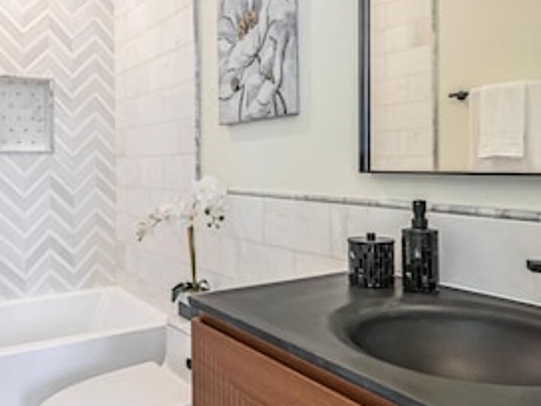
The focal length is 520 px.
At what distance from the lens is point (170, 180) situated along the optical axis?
7.98 ft

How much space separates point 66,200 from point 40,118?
1.61ft

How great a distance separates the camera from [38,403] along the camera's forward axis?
2.02 m

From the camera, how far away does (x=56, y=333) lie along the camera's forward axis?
2804 mm

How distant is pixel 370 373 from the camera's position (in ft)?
2.54

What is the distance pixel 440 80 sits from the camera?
131 centimetres

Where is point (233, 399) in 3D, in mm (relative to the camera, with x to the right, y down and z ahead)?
(-80, 365, 1019)

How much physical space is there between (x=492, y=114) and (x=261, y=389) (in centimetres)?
77

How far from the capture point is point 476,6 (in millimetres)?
1234

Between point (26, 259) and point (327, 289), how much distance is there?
209 cm

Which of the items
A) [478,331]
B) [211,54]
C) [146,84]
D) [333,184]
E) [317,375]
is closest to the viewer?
[317,375]

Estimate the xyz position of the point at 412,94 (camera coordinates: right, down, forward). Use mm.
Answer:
(343, -280, 1358)

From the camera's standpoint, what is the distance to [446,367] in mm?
1112

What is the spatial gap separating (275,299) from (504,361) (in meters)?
0.44

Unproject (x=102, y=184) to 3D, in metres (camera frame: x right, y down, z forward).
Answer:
(-1.01, -0.12, 2.97)

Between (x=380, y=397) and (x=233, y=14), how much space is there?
1.52 metres

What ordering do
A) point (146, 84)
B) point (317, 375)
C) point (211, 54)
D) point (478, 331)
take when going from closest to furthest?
point (317, 375) → point (478, 331) → point (211, 54) → point (146, 84)

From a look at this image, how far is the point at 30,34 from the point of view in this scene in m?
2.63

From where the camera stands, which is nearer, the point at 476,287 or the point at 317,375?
the point at 317,375

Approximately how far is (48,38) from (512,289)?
8.35 ft

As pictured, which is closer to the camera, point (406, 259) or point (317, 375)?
point (317, 375)

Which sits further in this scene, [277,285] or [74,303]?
[74,303]

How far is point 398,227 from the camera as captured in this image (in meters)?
1.39
